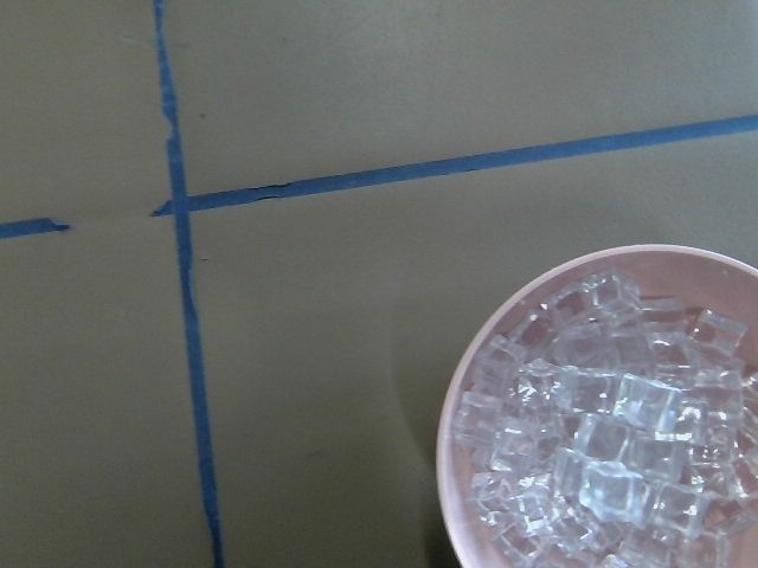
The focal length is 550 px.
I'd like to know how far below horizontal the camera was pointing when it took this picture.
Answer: 87°
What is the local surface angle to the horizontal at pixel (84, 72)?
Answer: 0°
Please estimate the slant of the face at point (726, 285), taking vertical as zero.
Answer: 11°
